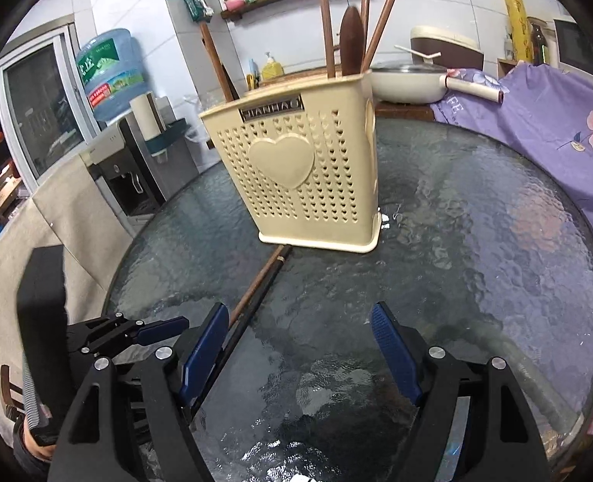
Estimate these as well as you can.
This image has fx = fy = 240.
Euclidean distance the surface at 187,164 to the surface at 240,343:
961mm
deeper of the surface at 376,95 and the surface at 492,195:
The surface at 376,95
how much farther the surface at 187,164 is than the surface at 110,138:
329mm
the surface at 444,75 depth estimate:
457mm
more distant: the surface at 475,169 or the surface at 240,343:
The surface at 475,169
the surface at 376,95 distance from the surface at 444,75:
240mm
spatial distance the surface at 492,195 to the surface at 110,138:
1052mm
